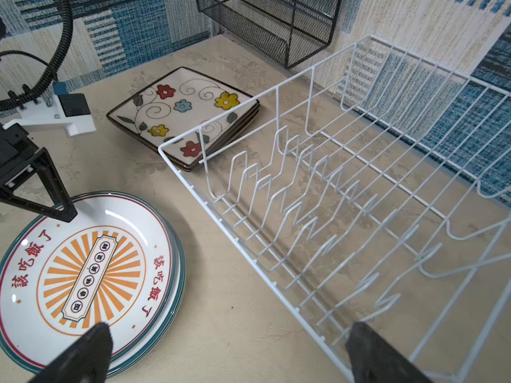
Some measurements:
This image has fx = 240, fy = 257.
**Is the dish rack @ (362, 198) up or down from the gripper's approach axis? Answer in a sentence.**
For pointing at the dish rack @ (362, 198), the required vertical shift in the tool frame is down.

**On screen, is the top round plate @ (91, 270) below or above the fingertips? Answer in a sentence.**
In the picture, the top round plate @ (91, 270) is above the fingertips.

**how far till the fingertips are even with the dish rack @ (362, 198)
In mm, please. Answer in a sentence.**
The approach depth from the fingertips to the dish rack @ (362, 198) is about 299 mm.

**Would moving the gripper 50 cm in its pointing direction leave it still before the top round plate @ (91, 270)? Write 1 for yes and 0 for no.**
0

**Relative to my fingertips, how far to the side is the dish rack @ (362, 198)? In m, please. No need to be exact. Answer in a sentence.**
With respect to the gripper tips, the lateral displacement of the dish rack @ (362, 198) is 0.21 m to the right.

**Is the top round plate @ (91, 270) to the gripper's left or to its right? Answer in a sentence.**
Measured against the claw, the top round plate @ (91, 270) lies left.

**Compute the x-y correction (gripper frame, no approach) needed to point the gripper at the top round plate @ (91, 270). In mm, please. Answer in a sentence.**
To line the gripper up with the top round plate @ (91, 270) in its own frame, it should move 192 mm to the left and 139 mm down.

